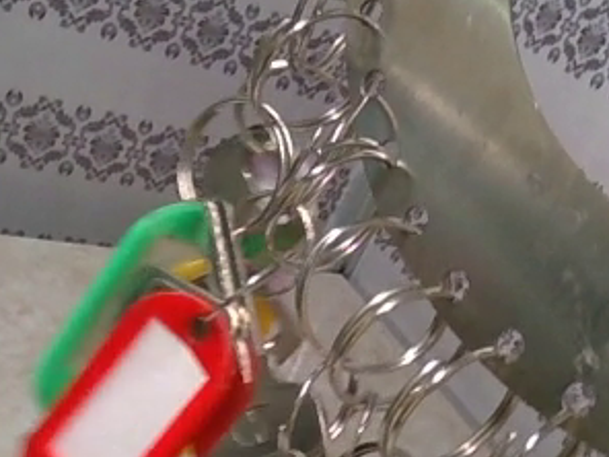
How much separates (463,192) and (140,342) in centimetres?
5.4

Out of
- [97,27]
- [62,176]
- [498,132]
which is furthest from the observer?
[62,176]

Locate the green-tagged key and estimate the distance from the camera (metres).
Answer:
(116, 291), 0.130 metres

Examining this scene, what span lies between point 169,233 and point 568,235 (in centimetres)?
6.1

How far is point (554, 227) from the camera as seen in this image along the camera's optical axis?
10.7cm

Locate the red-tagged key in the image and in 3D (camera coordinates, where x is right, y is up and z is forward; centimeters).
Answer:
[126, 414], at (-2.7, -2.8, 12.3)

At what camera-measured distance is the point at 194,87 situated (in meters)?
0.784

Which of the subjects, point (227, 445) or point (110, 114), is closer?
point (227, 445)

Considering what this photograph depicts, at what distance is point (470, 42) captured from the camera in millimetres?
119

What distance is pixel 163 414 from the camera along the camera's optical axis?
0.121 m

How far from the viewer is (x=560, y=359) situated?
105 millimetres

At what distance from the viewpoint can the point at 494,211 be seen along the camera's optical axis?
0.113 meters

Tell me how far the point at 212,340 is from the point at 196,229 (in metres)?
0.019

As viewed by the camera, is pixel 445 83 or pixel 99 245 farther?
pixel 99 245

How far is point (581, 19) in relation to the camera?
0.751m

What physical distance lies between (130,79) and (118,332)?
2.150 ft

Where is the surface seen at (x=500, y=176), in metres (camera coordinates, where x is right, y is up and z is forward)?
(0.028, 0.007, 0.113)

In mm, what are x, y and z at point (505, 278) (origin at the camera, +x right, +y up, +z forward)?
(28, -7, 111)

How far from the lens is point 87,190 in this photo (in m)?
0.788
